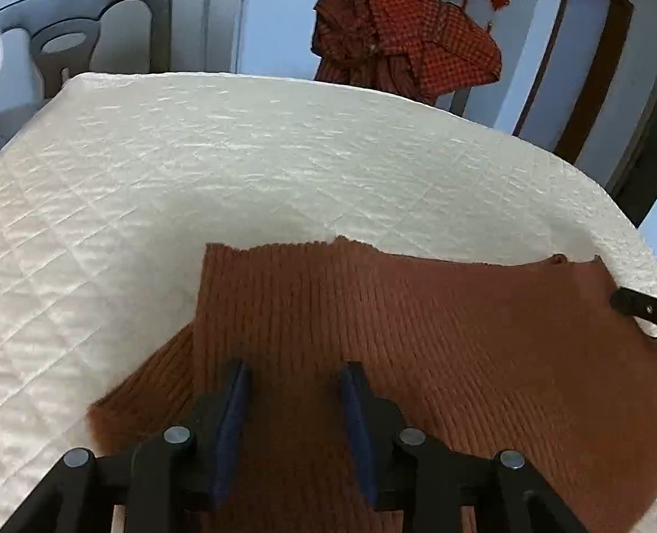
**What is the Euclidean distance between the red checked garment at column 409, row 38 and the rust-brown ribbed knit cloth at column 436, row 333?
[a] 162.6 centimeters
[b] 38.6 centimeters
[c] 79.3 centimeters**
[c] 79.3 centimeters

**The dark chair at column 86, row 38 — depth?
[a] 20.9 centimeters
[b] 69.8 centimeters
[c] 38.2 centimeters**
[c] 38.2 centimeters

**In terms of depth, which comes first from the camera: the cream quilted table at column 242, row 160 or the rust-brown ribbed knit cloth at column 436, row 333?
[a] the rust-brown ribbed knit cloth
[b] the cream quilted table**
[a] the rust-brown ribbed knit cloth

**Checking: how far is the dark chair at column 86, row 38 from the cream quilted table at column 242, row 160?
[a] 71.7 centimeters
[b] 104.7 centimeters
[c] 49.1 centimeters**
[c] 49.1 centimeters

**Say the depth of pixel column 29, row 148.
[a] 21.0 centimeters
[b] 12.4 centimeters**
[a] 21.0 centimeters

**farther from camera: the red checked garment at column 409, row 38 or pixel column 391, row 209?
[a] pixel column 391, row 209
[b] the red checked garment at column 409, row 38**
[b] the red checked garment at column 409, row 38

